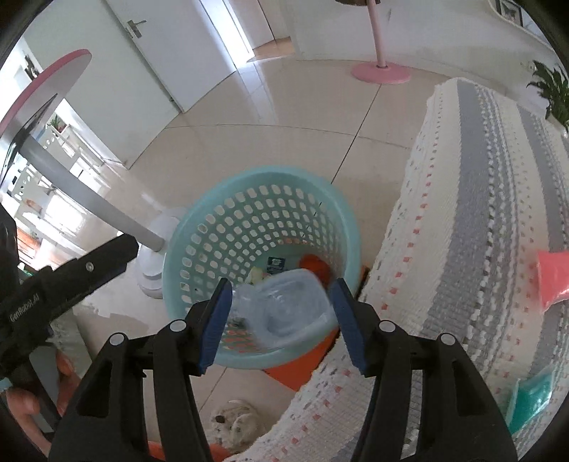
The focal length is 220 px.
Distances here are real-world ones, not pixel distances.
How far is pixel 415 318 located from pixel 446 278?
0.036 m

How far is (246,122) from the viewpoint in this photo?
1.058 m

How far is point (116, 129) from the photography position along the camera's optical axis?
1145 millimetres

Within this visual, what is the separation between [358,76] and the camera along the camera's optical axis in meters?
0.991

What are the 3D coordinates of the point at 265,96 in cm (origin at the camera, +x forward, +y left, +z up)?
(116.8, 11.5, 82.6)

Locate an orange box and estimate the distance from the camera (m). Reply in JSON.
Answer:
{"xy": [299, 366], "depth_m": 0.386}

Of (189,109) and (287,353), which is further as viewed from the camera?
(189,109)

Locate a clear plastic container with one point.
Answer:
(288, 306)

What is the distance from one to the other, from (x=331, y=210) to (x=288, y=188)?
0.268 ft

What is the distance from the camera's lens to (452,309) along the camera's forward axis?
0.107 metres

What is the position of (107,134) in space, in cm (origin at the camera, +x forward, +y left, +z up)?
(110.6, 130.5, 71.0)

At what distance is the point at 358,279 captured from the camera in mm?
209

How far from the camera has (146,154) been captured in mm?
1347

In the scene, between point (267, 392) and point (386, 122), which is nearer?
point (267, 392)

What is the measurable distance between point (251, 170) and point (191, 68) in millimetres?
1802

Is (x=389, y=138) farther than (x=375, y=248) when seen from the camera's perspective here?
Yes

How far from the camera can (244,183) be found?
0.333 meters

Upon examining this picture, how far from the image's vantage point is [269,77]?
4.398 ft

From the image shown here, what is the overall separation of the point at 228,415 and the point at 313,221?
0.488m
